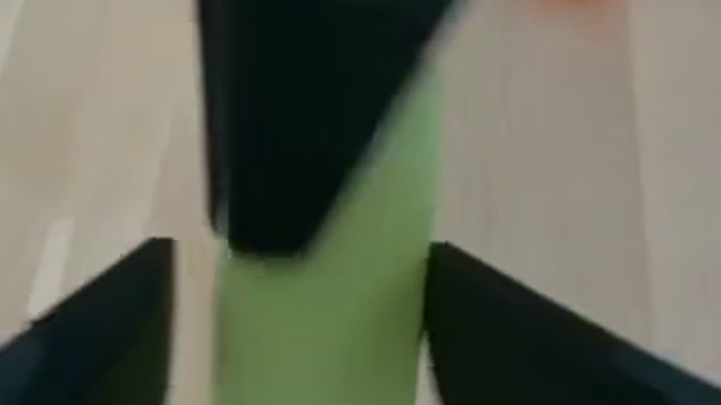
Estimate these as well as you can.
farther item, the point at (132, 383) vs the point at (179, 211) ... point at (179, 211)
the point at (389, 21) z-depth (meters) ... 0.082
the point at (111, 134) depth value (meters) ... 0.314
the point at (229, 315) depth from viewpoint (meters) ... 0.099
